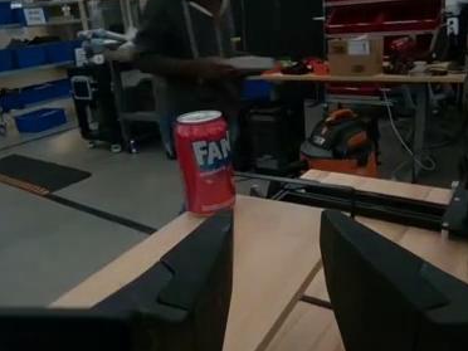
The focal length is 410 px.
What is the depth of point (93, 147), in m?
4.384
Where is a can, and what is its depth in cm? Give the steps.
Position in the image: (203, 131)
Edges: (180, 166), (231, 158)
Apparent size = √((231 − 180)² + (166 − 158)²) = 52 px
Actual size ≈ 6.2 cm
Depth = focal length × actual size / apparent size = 410 × 6.2 / 52 = 48.9 cm
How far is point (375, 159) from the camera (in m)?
2.609
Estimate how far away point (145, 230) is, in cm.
255.6
